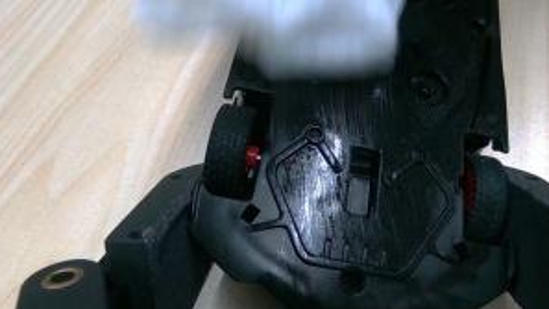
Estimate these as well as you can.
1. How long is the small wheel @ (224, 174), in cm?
1.9 centimetres
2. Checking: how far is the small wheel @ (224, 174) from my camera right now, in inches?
3.1 inches
